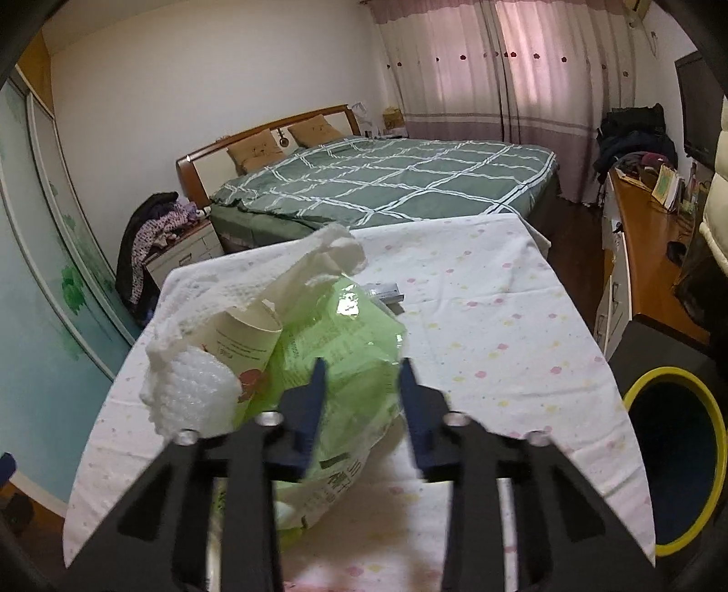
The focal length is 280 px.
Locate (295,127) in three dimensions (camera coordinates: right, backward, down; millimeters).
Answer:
(-617, -2223, -1595)

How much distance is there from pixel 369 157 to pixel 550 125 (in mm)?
1794

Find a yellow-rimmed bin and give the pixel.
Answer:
(673, 460)

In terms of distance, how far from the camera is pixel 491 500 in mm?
45

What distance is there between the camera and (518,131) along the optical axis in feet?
6.741

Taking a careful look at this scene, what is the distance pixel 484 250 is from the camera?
0.328 m

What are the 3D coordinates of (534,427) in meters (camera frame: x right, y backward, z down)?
(0.129, -0.163, 0.097)

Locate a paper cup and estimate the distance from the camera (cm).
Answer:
(245,337), 14.6 cm

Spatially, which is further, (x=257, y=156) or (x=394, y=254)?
(x=257, y=156)

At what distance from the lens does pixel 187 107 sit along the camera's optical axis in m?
1.563

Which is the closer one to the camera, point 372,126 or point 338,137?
point 338,137

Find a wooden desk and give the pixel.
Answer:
[645,246]

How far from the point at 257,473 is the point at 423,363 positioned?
0.646 ft

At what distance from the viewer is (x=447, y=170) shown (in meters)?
1.290

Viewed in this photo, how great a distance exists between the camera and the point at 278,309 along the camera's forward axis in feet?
0.547

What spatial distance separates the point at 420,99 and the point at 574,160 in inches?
71.70

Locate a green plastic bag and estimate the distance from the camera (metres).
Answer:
(336, 345), 0.146 metres

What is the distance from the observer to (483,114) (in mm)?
2203

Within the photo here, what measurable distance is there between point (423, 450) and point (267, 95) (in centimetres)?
285.7

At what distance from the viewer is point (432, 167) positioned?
4.468ft

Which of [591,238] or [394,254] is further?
[591,238]
